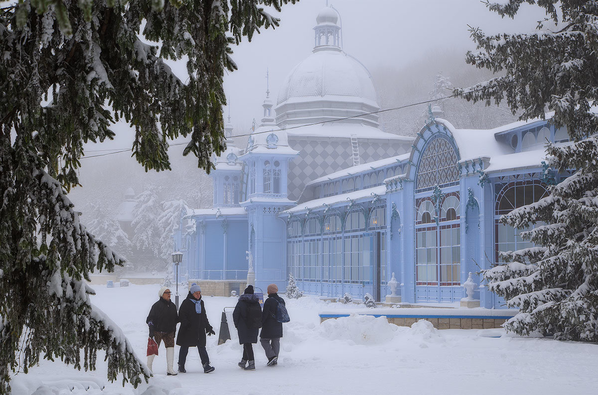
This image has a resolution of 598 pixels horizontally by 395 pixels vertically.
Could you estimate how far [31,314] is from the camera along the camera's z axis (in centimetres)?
481

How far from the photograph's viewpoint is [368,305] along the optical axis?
76.7ft

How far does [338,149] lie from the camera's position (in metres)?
38.1

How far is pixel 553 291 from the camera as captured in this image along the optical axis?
44.8 feet

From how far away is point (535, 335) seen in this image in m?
14.3

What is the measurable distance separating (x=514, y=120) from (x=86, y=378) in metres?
51.4

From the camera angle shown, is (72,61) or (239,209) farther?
(239,209)

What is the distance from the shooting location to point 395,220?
78.6ft

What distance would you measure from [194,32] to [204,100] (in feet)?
1.34

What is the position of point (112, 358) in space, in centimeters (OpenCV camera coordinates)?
(-122, 106, 496)

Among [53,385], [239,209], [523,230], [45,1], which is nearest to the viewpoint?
[45,1]

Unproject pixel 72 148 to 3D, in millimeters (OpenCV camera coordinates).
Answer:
(-1445, -313, 4836)

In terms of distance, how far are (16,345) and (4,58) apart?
1.83 meters

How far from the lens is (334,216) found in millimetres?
29703

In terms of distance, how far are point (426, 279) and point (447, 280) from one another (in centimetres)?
112

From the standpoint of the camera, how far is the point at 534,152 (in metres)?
18.3

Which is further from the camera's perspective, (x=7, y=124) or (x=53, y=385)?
(x=53, y=385)

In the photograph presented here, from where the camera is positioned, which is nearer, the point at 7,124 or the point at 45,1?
the point at 45,1

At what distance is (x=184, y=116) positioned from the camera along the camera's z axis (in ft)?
15.7

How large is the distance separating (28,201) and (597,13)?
11.9 m

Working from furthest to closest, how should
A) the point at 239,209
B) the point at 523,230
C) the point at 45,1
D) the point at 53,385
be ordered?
the point at 239,209 → the point at 523,230 → the point at 53,385 → the point at 45,1

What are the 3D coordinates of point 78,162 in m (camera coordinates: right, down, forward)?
(-1.43, -0.23, 4.93)

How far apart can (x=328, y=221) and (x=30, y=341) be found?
25.3m
